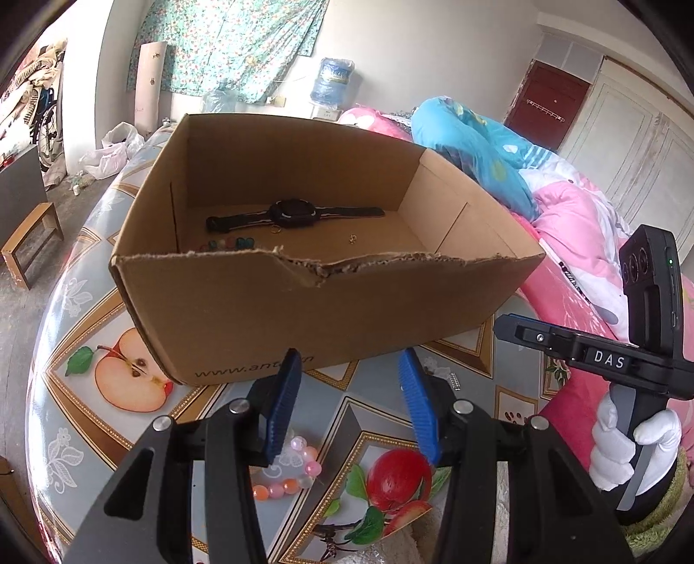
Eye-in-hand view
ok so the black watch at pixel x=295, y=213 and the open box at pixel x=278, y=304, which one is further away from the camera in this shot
black watch
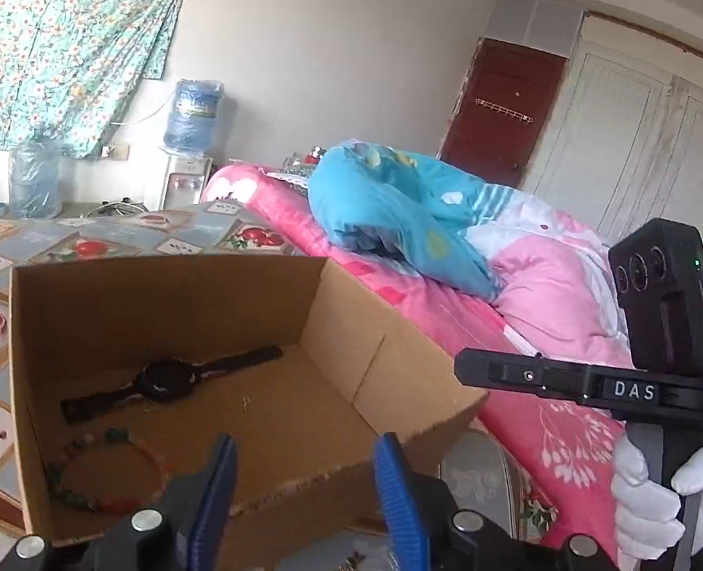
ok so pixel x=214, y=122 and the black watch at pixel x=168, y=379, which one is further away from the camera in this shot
pixel x=214, y=122
